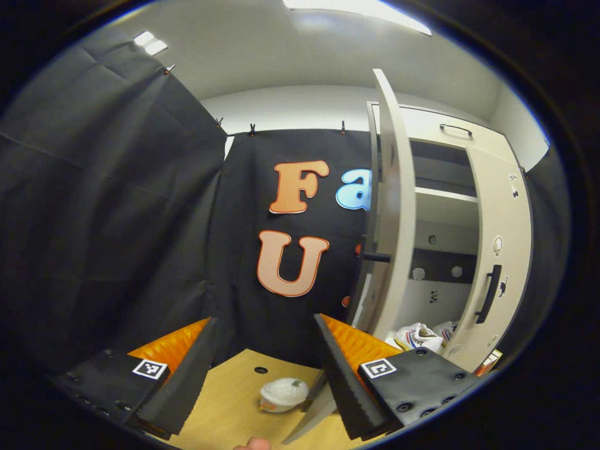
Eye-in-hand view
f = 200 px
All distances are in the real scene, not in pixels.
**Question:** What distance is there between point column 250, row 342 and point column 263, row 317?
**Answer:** 207 millimeters

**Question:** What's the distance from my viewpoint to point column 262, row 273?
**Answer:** 902 millimeters

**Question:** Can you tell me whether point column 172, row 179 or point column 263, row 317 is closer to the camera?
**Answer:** Point column 172, row 179

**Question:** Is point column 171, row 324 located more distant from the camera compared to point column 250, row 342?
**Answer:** No

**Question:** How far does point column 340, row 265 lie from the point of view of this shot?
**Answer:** 844 millimeters

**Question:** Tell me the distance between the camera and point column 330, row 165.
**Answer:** 950 millimeters

